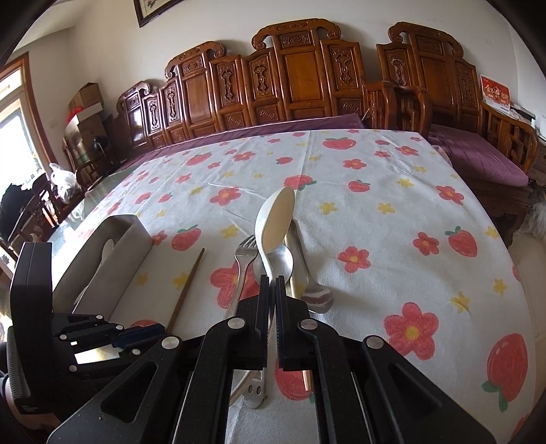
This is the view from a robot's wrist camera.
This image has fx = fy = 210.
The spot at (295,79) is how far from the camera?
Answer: 95 cm
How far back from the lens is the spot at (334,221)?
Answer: 26 cm
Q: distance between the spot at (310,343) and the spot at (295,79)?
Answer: 126 cm
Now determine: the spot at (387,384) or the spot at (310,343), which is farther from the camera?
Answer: the spot at (310,343)
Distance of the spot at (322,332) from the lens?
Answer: 7 cm
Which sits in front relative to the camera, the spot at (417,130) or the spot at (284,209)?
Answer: the spot at (284,209)
